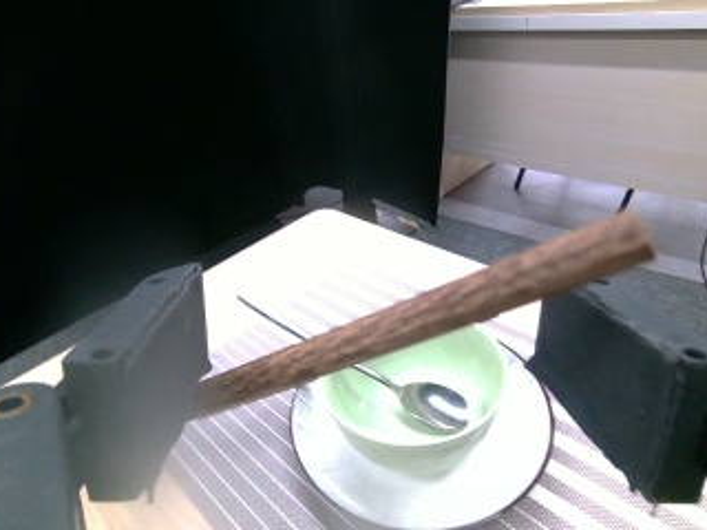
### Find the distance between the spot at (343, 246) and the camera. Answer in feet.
1.9

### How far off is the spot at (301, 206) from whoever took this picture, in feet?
6.0

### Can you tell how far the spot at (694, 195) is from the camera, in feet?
4.4

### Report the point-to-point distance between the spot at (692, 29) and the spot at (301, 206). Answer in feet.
4.1

